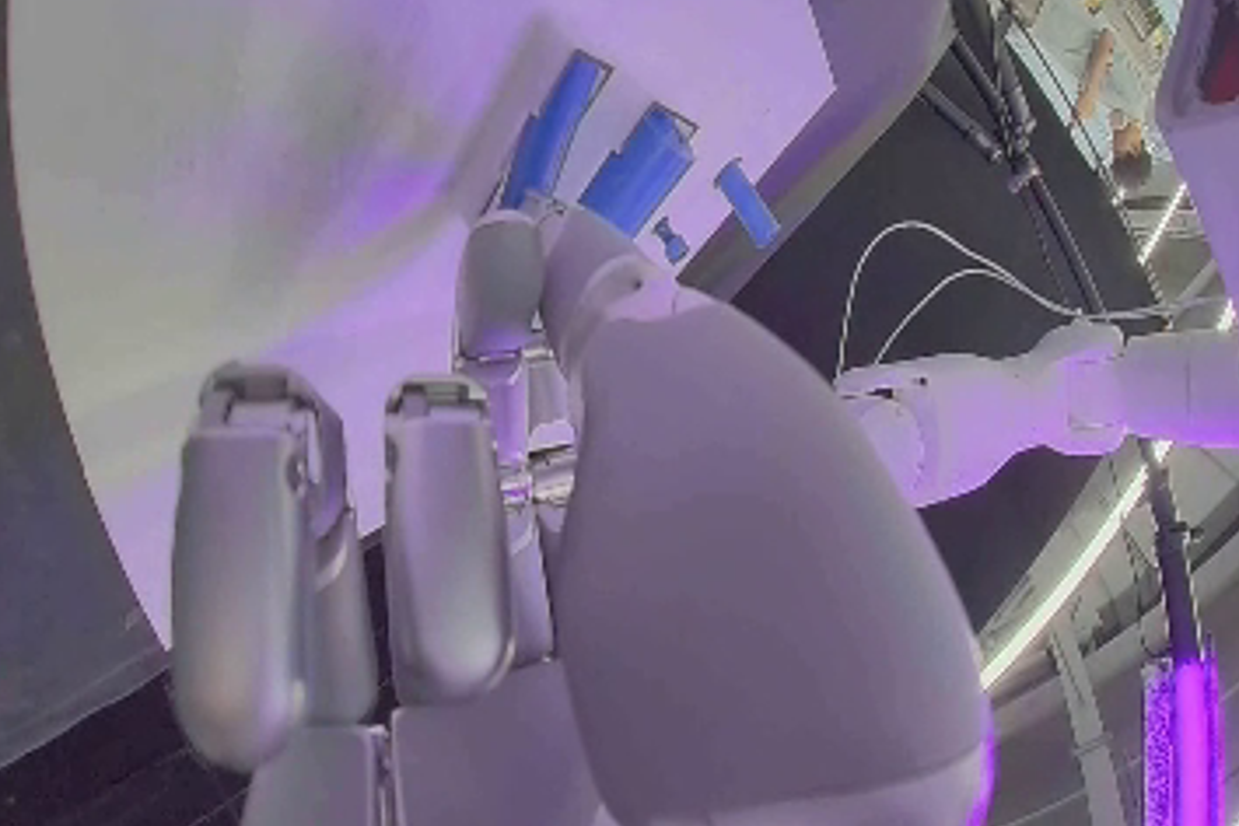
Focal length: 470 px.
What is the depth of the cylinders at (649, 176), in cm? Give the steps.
Actual size ~ 2.3 cm
Edges: (616, 150), (671, 193)
Size in the image = sqrt((671 - 616)**2 + (193 - 150)**2) = 70 px
Distance from the camera = focal length * actual size / size in the image = 470 * 2.3 / 70 = 15.4 cm
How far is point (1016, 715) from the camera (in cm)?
200.2
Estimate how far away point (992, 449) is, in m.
0.384
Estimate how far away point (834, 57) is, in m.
0.269
